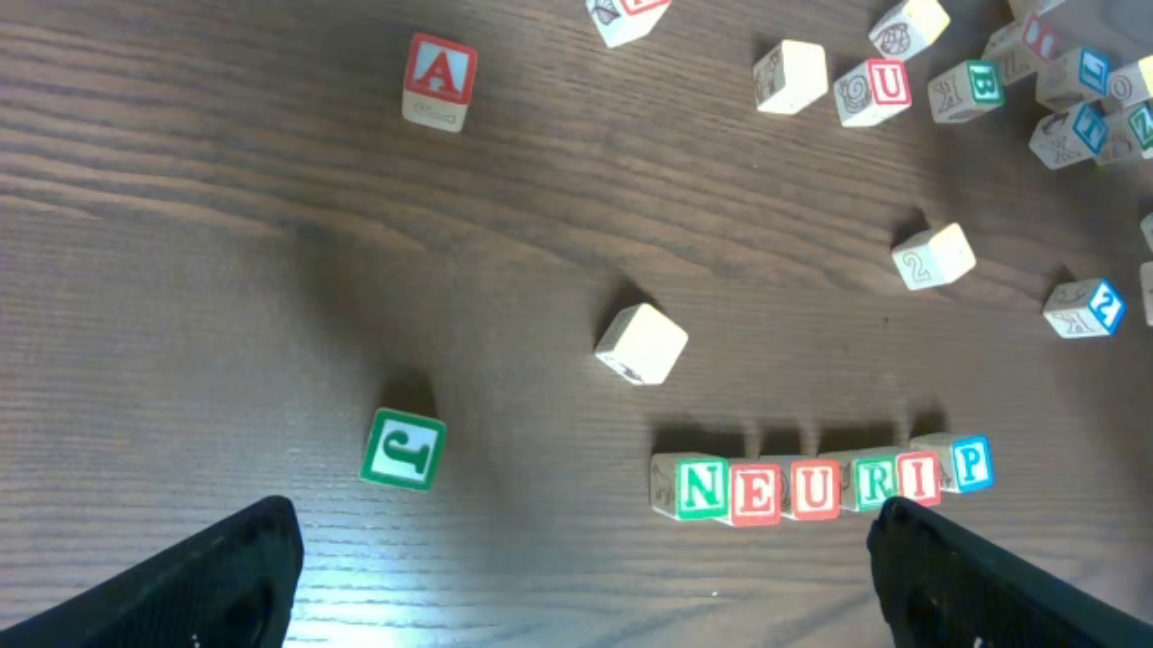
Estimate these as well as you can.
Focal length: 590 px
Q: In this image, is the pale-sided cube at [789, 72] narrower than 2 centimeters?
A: no
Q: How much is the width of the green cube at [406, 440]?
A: ~2.9 centimeters
